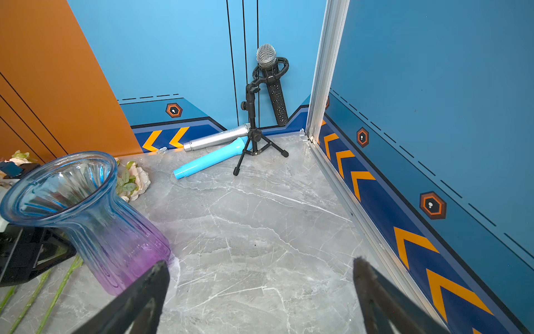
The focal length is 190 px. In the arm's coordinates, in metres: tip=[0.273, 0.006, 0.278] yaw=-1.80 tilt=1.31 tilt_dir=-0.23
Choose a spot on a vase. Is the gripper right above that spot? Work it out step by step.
Vase: at (65, 196)
Spot straight below the gripper: below the image
Gap right in the image ≈ -0.251 m
Gap up in the image ≈ 0.112 m
Image right, in the arm's axes = (cos(yaw), sin(yaw)) = (cos(-1.80), sin(-1.80)) = (-0.227, -0.974)
Image up, in the arm's axes = (-sin(yaw), cos(yaw)) = (0.974, -0.227)
Move = gap right * image right + gap up * image up = -0.251 * (-0.227, -0.974) + 0.112 * (0.974, -0.227) = (0.166, 0.219) m
Target = tip + move = (0.273, 0.006) + (0.166, 0.219) = (0.439, 0.225) m
Distance to move = sqrt(0.166^2 + 0.219^2) = 0.275 m
Lined up (within 0.02 m)? 0.275 >= 0.02, so no
